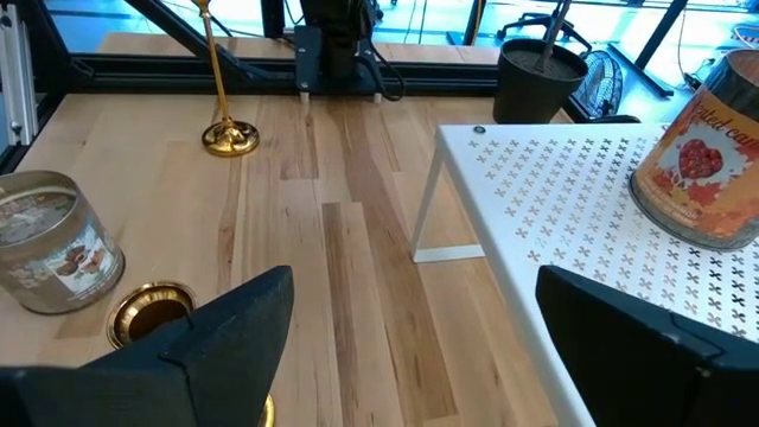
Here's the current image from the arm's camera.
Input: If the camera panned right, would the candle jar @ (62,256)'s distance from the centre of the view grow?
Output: yes
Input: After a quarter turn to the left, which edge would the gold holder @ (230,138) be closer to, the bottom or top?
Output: bottom
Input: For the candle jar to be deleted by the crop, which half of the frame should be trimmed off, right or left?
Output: left
